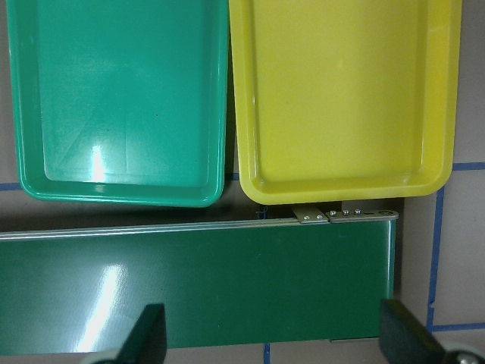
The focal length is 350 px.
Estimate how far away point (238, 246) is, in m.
0.406
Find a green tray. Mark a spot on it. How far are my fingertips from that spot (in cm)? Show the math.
Where the fingertips would meet: pixel (269, 309), depth ≈ 16.0 cm
Green tray: pixel (120, 86), depth ≈ 43.4 cm
Ahead = object depth - fingertip depth = 43.4 - 16.0 = 27.4 cm
Right of the fingertips ≈ -16.4 cm
Down from the fingertips ≈ -17.5 cm
Distance = sqrt(ahead^2 + right^2 + down^2) = sqrt(27.4^2 + (-16.4)^2 + (-17.5)^2) = 36.4 cm
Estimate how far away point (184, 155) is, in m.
0.452
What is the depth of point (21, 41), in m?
0.406
